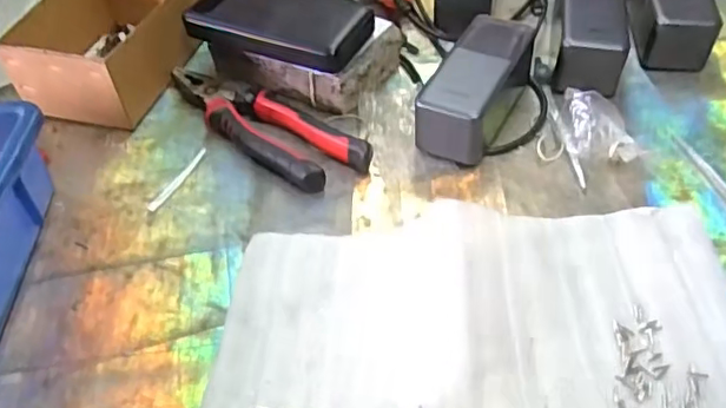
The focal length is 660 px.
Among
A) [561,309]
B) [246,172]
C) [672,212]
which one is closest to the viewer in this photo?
[561,309]

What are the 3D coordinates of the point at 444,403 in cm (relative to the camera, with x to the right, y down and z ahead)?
(4.6, 11.3, 37.6)

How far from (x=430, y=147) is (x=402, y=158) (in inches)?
0.91

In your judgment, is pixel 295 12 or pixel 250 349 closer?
pixel 250 349

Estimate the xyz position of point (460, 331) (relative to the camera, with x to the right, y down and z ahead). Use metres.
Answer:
(0.058, 0.076, 0.394)

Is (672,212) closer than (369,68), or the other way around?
(672,212)

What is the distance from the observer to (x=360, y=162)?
1.638 feet

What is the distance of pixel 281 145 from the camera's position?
20.50 inches

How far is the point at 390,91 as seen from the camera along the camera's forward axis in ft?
1.893

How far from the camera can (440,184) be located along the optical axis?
0.500 metres

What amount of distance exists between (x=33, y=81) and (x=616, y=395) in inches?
19.68

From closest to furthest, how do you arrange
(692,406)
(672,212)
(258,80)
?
(692,406) < (672,212) < (258,80)

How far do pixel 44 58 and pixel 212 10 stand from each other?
14.0cm

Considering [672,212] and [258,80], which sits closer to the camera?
[672,212]

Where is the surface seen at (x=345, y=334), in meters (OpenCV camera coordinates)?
(-0.011, 0.081, 0.412)

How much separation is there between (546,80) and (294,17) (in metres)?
0.221

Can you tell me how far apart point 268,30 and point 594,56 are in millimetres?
266

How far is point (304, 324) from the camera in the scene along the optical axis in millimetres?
419

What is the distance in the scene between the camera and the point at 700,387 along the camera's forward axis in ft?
1.238

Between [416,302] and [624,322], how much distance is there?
0.129 meters

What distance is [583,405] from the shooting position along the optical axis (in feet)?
1.235

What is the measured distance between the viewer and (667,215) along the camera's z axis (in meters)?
0.460

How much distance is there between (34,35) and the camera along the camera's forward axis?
0.581 metres
